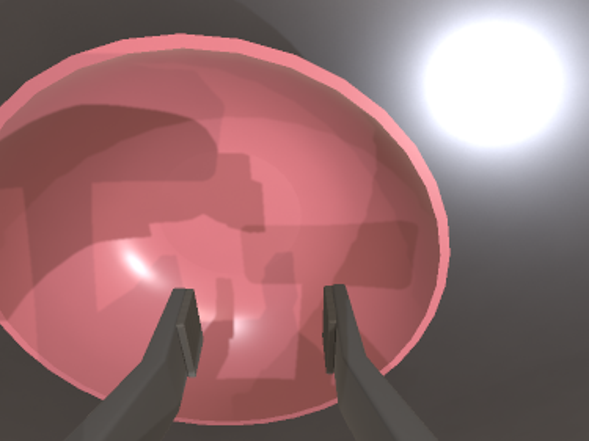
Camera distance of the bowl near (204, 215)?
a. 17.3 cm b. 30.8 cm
a. 17.3 cm

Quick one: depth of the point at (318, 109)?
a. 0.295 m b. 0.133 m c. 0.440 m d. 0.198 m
b. 0.133 m

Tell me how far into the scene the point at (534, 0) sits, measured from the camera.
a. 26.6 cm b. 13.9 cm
b. 13.9 cm

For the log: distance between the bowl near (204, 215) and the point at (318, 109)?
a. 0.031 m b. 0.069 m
b. 0.069 m

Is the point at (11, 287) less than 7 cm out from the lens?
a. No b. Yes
a. No

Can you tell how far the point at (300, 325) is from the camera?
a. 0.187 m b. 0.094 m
a. 0.187 m

